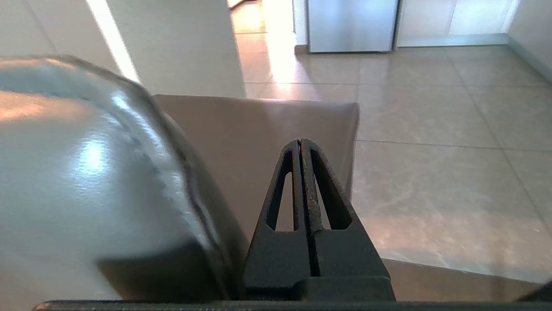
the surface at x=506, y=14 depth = 175 centimetres
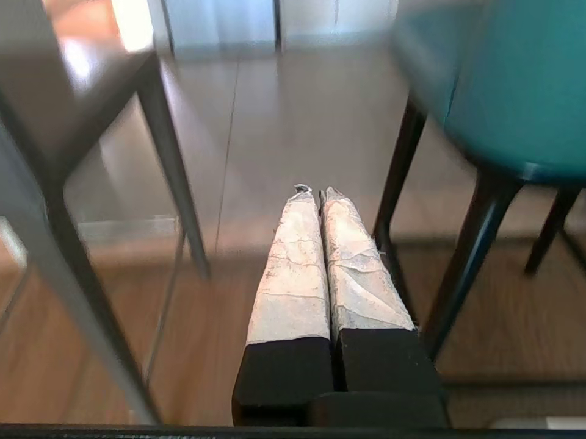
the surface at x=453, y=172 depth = 131 centimetres
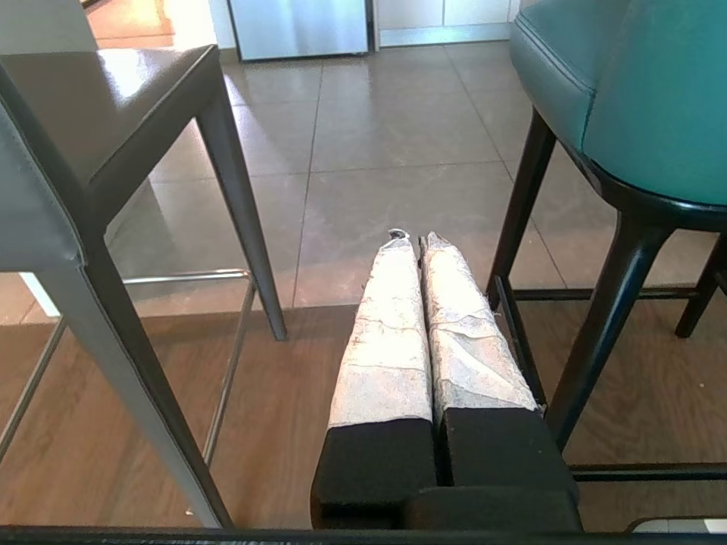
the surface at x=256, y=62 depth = 232 centimetres
